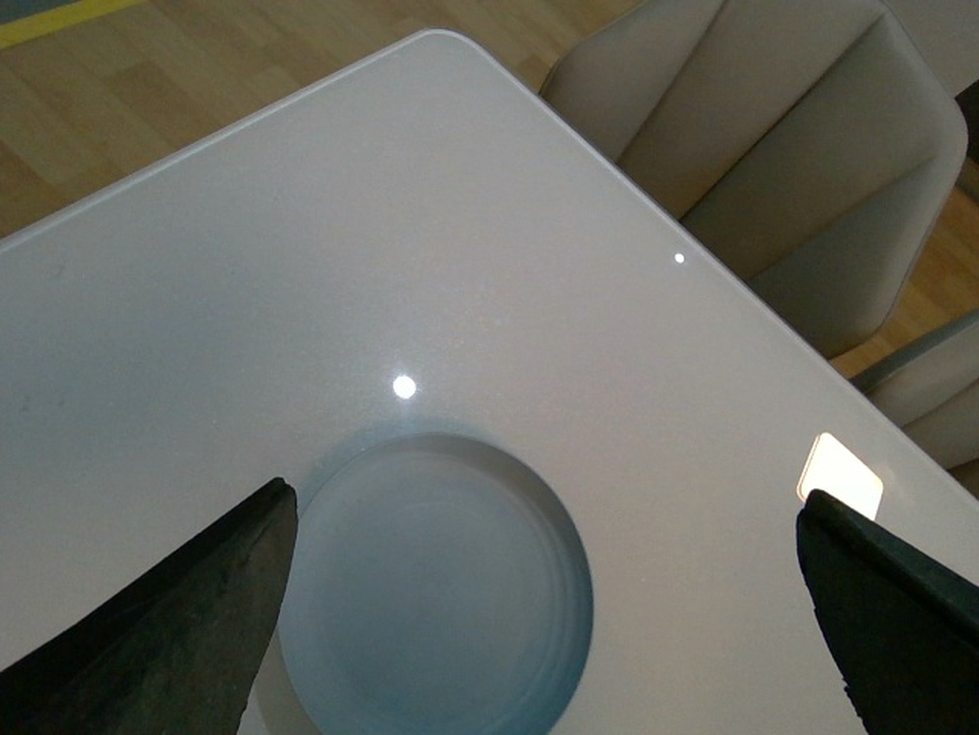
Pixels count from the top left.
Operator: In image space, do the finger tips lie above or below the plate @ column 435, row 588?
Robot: above
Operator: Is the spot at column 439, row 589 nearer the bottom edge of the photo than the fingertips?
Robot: yes
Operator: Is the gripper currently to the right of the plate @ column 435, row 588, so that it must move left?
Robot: yes
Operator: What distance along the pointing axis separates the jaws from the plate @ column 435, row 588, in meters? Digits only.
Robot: 0.187
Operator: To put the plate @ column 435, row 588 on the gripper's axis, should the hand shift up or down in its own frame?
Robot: down
